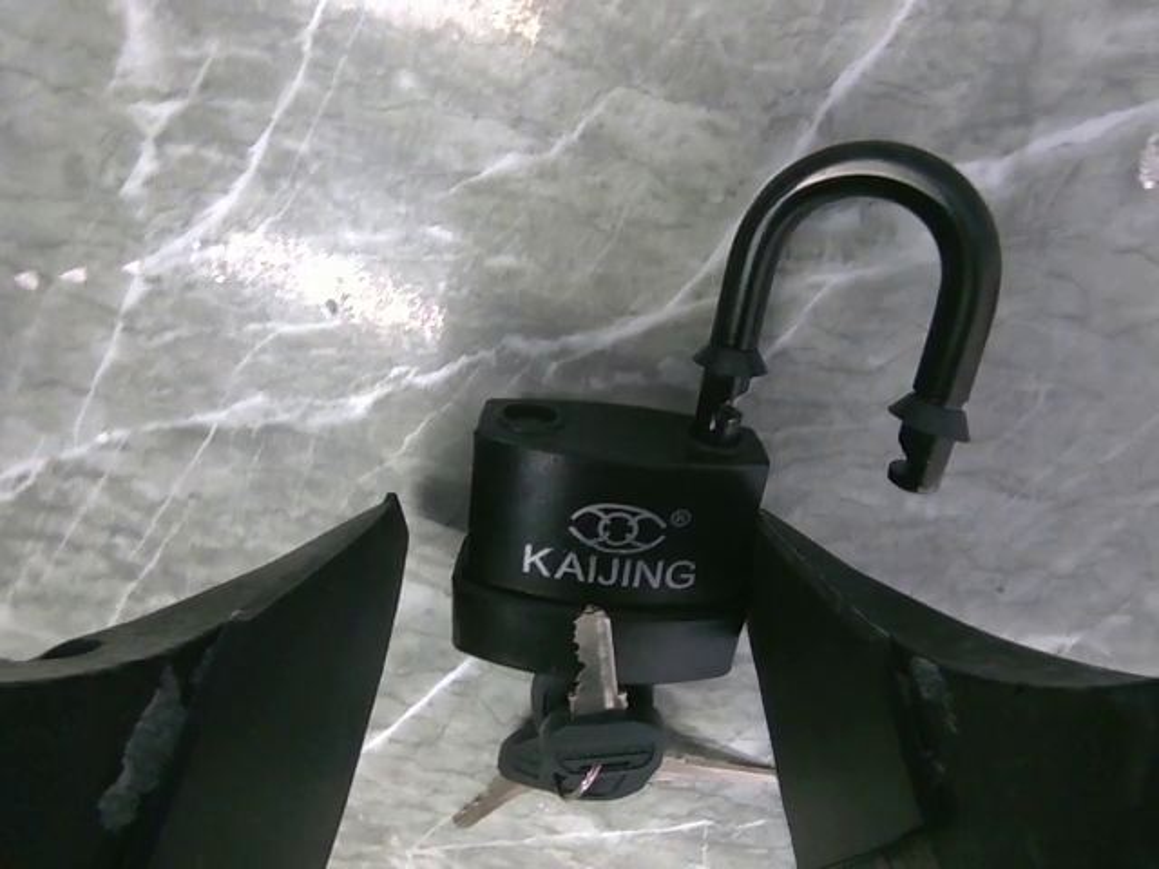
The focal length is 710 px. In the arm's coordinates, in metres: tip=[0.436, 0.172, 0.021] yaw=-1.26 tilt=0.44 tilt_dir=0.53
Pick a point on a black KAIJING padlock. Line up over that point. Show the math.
Black KAIJING padlock: at (607, 525)
Where the gripper would land: (567, 518)
Gap right in the picture ≈ 0.011 m
Gap up in the picture ≈ 0.014 m
Picture right, in the arm's axes = (cos(yaw), sin(yaw)) = (cos(-1.26), sin(-1.26)) = (0.306, -0.952)
Picture up, in the arm's axes = (-sin(yaw), cos(yaw)) = (0.952, 0.306)
Move = gap right * picture right + gap up * picture up = 0.011 * (0.306, -0.952) + 0.014 * (0.952, 0.306) = (0.017, -0.006) m
Target = tip + move = (0.436, 0.172) + (0.017, -0.006) = (0.453, 0.166) m
Distance to move = sqrt(0.017^2 + (-0.006)^2) = 0.018 m
Lined up to begin with (within 0.02 m)? 0.018 < 0.02, so yes
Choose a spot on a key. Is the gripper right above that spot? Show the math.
Key: at (594, 661)
Where the gripper would land: (567, 518)
Gap right in the picture ≈ 0.009 m
Gap up in the picture ≈ -0.011 m
Picture right, in the arm's axes = (cos(yaw), sin(yaw)) = (cos(-1.26), sin(-1.26)) = (0.306, -0.952)
Picture up, in the arm's axes = (-sin(yaw), cos(yaw)) = (0.952, 0.306)
Move = gap right * picture right + gap up * picture up = 0.009 * (0.306, -0.952) + (-0.011) * (0.952, 0.306) = (-0.008, -0.012) m
Target = tip + move = (0.436, 0.172) + (-0.008, -0.012) = (0.428, 0.160) m
Distance to move = sqrt((-0.008)^2 + (-0.012)^2) = 0.014 m
Lined up (within 0.02 m)? 0.014 < 0.02, so yes
